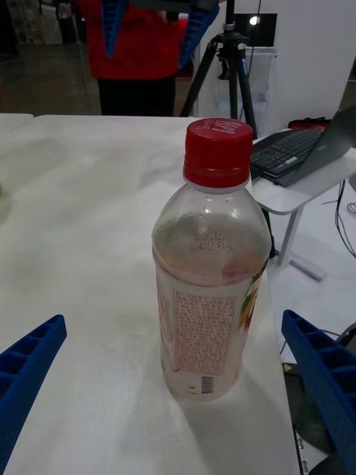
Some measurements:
Prompt: Tell me which of the bottle seen at (211, 253) and the black keyboard seen at (277, 154) sits nearer to the lens.
Response: bottle

Prompt: How much jaw opening does the bottle seen at (211, 253) require in mm? No need to be exact. Just the number.
Response: 60

Prompt: Measure the red cap seen at (211, 152) to the bottle seen at (211, 253), straight line. Give it in mm. No need to be exact. Just the number.
Response: 47

Prompt: How wide is the red cap seen at (211, 152) from the gripper's point of view in mm? No need to be exact. Just the number.
Response: 29

